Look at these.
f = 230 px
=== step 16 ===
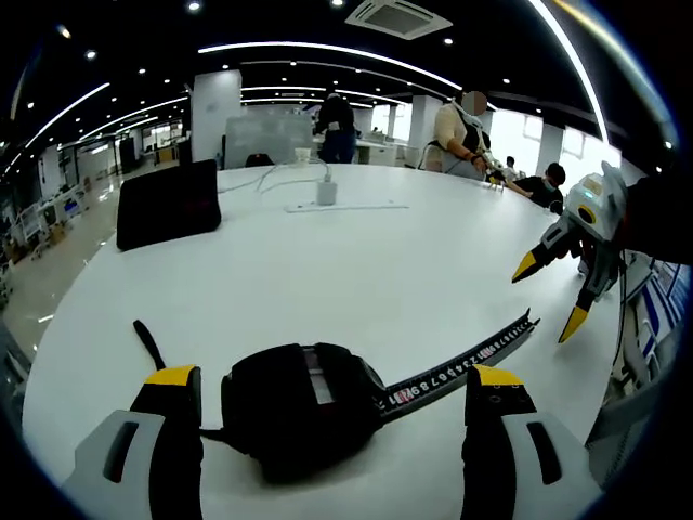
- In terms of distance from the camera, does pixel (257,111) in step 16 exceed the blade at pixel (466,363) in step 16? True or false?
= True
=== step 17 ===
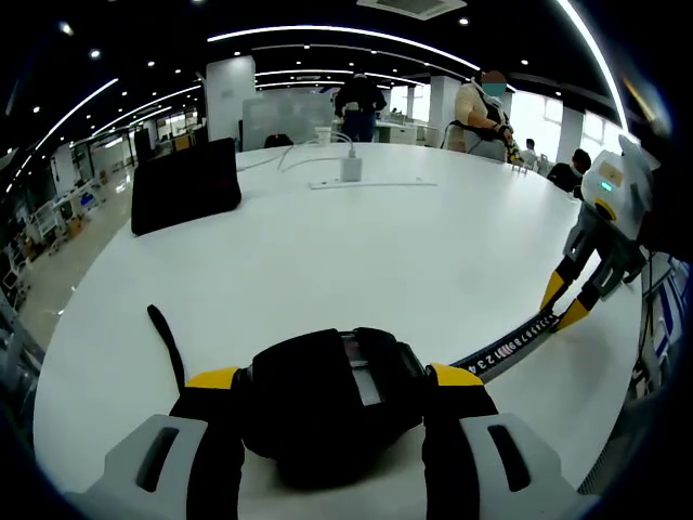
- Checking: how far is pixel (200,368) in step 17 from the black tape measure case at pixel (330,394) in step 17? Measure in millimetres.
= 143
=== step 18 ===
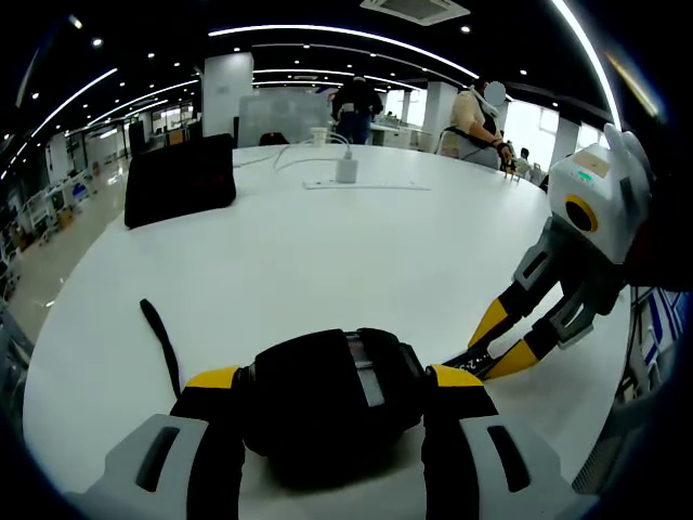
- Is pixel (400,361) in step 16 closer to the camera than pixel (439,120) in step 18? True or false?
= True
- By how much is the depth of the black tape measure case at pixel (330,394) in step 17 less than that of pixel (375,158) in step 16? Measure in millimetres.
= 3181
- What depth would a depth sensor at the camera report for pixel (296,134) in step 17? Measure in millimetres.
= 980
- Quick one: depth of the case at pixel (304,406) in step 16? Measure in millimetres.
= 74
